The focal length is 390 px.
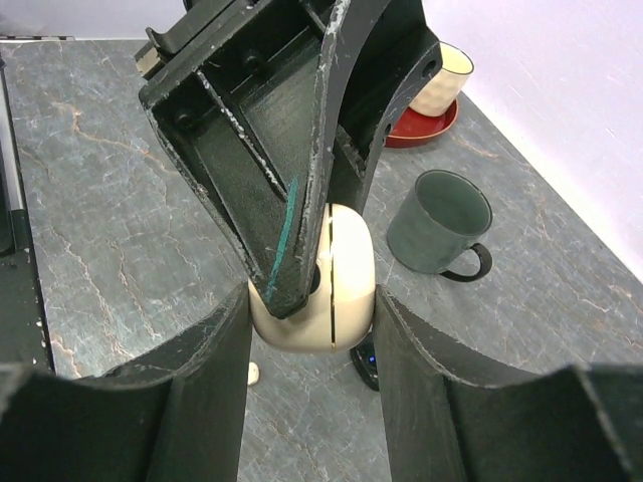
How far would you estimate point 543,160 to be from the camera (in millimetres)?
665

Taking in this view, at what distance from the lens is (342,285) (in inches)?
5.09

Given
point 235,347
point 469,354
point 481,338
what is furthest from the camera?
point 481,338

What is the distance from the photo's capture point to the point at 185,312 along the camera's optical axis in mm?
358

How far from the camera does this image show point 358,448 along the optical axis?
332 mm

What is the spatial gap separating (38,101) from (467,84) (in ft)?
2.32

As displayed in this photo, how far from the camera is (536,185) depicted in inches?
24.64

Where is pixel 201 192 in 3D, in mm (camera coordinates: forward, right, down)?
(128, -39, -16)

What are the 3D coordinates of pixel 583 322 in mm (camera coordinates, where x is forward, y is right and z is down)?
(483, 328, 101)

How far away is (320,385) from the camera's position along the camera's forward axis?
1.161 ft

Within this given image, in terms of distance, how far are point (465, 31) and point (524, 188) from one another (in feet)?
1.13

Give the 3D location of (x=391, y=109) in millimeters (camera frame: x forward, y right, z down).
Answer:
(161, 29, -54)

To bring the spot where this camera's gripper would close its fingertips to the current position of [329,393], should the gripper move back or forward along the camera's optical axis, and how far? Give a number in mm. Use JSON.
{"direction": "forward", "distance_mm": 203}

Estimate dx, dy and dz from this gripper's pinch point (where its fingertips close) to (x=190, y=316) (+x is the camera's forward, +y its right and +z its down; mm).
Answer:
(209, -116, 48)

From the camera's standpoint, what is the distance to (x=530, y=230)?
1.829 feet

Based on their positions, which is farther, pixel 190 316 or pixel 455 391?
pixel 190 316

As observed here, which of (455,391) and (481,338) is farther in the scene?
(481,338)

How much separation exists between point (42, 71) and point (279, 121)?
51.5cm

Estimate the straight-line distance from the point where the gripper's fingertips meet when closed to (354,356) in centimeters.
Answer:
23.4

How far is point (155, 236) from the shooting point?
0.40 metres

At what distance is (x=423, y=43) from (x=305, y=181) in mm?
84

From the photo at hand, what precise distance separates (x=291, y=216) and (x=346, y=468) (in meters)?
0.28

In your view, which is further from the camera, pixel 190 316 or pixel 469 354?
pixel 190 316

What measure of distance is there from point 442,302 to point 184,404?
16.19 inches

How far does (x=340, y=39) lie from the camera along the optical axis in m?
0.11

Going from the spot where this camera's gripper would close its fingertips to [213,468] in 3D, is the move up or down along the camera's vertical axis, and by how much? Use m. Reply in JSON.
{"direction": "down", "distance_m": 0.029}

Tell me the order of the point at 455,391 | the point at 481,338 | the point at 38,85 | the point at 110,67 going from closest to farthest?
the point at 455,391, the point at 481,338, the point at 38,85, the point at 110,67
